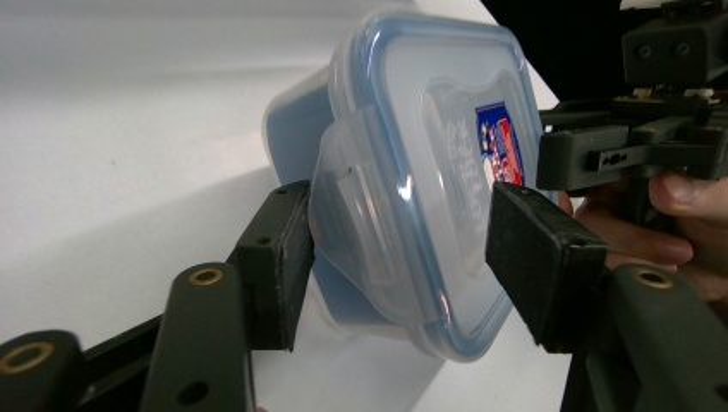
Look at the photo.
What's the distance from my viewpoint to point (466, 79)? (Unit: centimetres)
About 13.2 centimetres.
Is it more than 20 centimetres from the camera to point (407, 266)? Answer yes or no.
No.
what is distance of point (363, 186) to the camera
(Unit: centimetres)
About 9.0 centimetres.
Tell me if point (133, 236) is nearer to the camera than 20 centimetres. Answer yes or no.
Yes.
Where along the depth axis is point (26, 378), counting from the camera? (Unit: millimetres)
About 49 millimetres.
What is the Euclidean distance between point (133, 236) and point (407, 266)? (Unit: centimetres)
About 7.6 centimetres.
